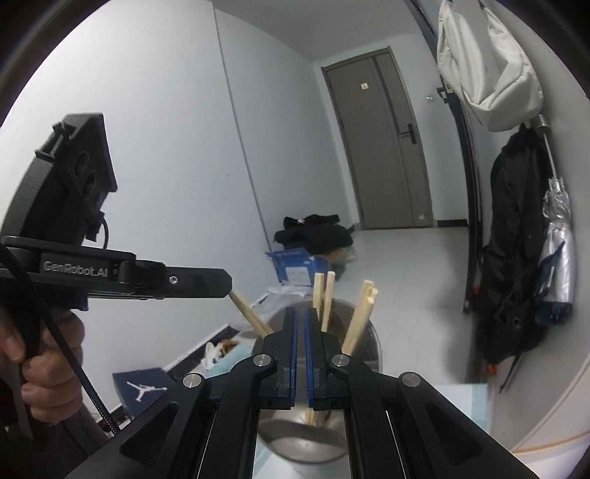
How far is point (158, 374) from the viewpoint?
28.71 inches

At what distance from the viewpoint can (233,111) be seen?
1.165 meters

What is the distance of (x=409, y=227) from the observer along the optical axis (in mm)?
2262

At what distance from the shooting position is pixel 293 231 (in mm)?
1316

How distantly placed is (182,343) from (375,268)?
1.316 meters

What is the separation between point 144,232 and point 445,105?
2.538m

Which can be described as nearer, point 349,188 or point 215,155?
point 215,155

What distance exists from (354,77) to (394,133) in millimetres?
781

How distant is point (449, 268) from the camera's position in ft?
4.177

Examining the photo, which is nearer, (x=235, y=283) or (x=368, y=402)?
(x=368, y=402)

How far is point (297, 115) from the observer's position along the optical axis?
172.9 cm

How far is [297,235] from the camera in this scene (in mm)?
1311

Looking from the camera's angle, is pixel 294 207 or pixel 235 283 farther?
pixel 294 207

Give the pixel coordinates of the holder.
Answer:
(370, 341)

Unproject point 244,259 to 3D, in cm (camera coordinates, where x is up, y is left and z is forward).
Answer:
(-2.1, 32.5, 127.2)

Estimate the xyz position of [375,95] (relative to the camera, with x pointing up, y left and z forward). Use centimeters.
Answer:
(166.4, -77.1, 184.0)

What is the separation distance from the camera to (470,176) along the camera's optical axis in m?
0.638

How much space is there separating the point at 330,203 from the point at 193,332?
166.1 centimetres
